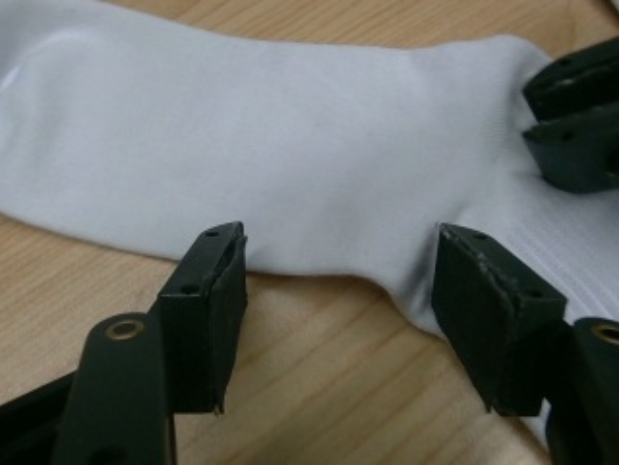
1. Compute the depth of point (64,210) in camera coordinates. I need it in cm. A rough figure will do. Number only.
12
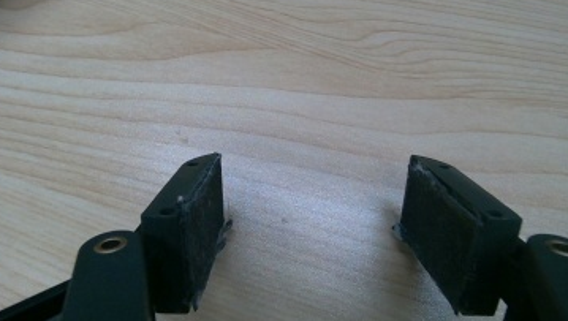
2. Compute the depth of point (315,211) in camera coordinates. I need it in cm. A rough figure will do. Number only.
11
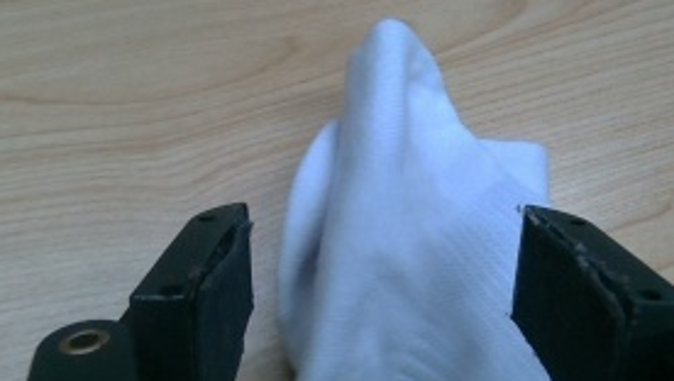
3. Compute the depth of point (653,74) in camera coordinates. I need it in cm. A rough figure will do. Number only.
20
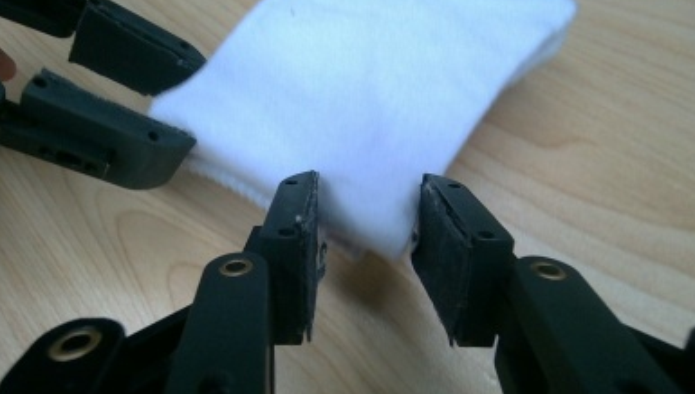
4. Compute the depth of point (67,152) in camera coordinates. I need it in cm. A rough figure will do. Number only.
10
